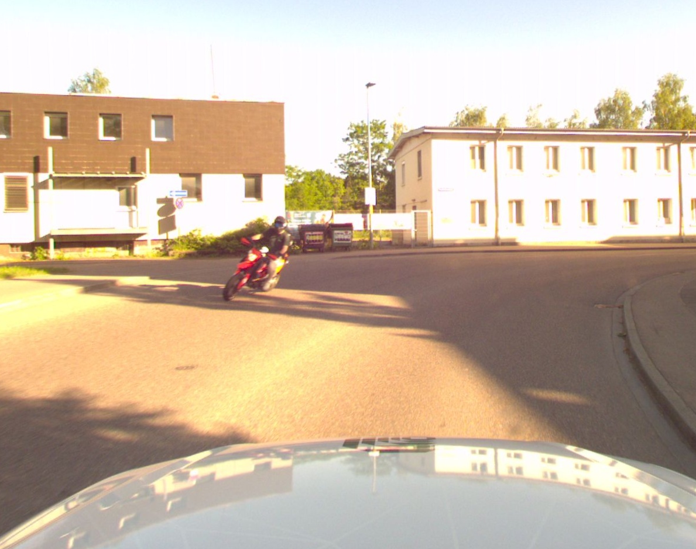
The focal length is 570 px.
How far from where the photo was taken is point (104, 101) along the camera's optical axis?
2638cm

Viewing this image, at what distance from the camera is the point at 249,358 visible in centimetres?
652

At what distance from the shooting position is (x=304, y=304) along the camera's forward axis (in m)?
10.9

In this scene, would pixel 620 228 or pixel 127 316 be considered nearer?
pixel 127 316

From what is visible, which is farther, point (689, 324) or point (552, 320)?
point (552, 320)

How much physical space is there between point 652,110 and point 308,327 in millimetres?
72262

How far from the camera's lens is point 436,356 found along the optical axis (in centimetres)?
677

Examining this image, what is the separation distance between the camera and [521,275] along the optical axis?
1669 centimetres

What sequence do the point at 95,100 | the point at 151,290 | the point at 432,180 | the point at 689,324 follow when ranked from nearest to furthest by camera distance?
the point at 689,324
the point at 151,290
the point at 95,100
the point at 432,180

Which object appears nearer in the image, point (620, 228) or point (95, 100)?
point (95, 100)

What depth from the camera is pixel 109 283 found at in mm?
13812

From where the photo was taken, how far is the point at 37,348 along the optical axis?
716cm

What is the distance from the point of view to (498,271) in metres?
17.7

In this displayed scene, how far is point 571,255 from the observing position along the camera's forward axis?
84.5ft

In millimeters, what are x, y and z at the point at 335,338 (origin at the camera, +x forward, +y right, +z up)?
(7708, -145, -823)

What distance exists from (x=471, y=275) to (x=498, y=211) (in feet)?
51.3

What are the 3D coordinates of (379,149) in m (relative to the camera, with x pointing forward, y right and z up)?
(68.37, 4.00, 15.22)

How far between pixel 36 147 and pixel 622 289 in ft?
82.9

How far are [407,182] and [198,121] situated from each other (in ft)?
48.6

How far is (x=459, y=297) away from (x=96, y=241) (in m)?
21.1

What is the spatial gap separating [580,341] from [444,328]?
196 centimetres

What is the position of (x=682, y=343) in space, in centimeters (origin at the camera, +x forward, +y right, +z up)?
(680, 410, -83)

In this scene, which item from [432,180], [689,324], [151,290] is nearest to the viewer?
[689,324]
